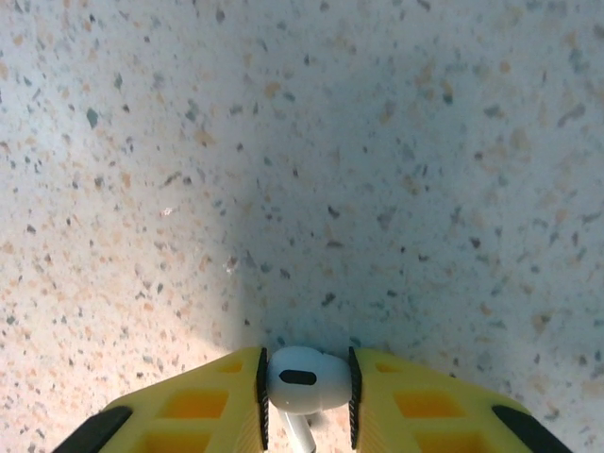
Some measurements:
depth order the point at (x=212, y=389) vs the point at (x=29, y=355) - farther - The point at (x=29, y=355).
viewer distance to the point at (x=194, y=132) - 8.5 centimetres.
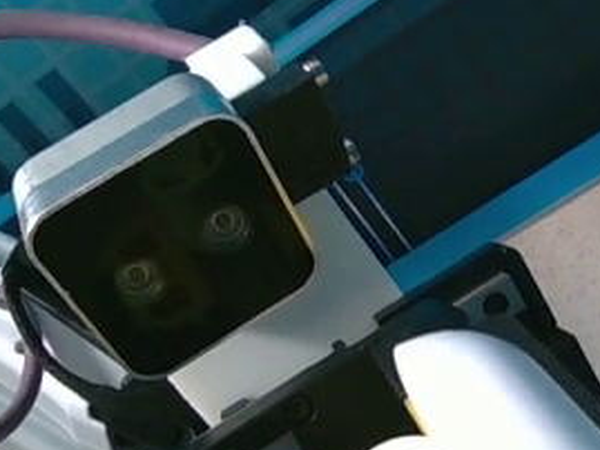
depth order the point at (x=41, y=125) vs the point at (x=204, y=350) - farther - The point at (x=41, y=125).
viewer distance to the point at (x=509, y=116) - 73.4 centimetres.
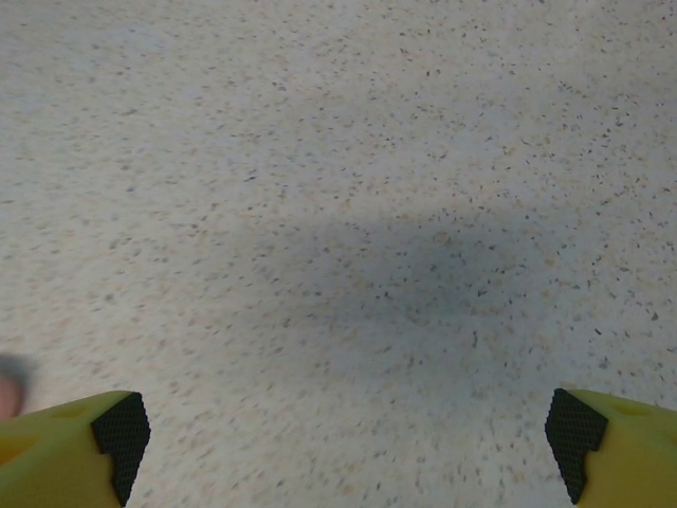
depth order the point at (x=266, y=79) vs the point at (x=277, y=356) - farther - The point at (x=266, y=79).
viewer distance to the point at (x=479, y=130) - 24.5 centimetres.
